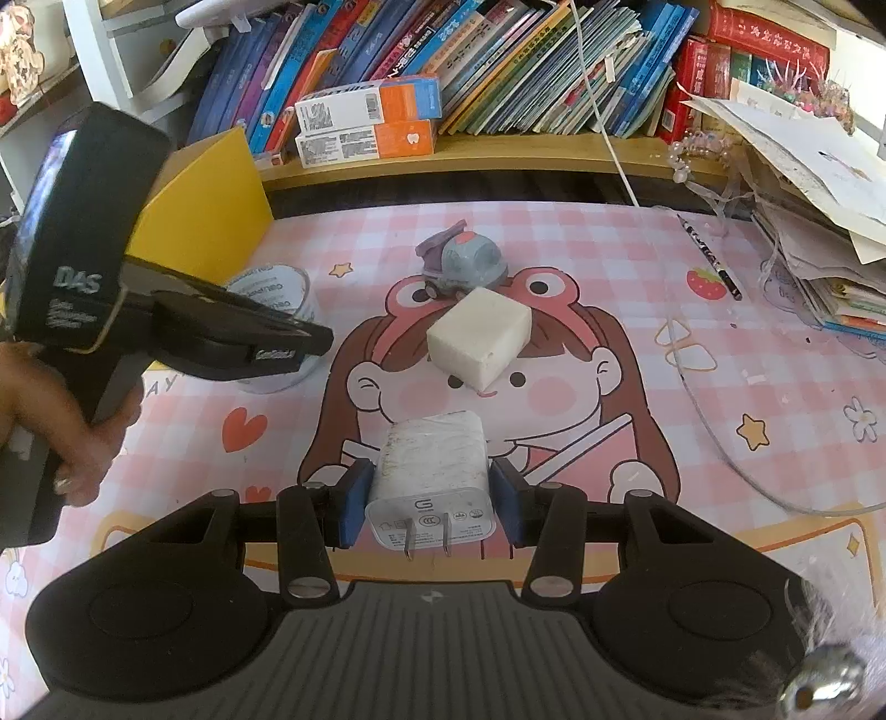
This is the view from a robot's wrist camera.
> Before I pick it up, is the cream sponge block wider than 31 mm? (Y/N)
Y
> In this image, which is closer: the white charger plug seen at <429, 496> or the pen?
the white charger plug
